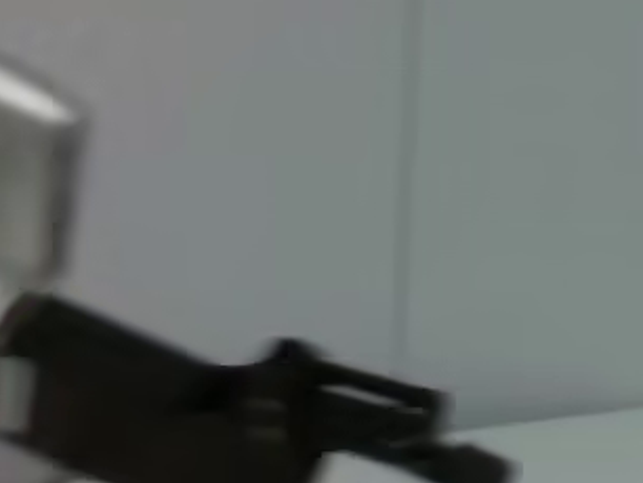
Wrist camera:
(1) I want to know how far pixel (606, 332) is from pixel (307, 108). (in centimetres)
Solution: They're about 37 centimeters apart.
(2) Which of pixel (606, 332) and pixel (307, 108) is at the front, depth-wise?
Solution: The closer one is pixel (307, 108).
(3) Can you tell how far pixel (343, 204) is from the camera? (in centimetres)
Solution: 100 centimeters, roughly.
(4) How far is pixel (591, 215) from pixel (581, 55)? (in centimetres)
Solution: Approximately 14 centimeters.
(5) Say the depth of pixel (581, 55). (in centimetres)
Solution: Approximately 110 centimeters.
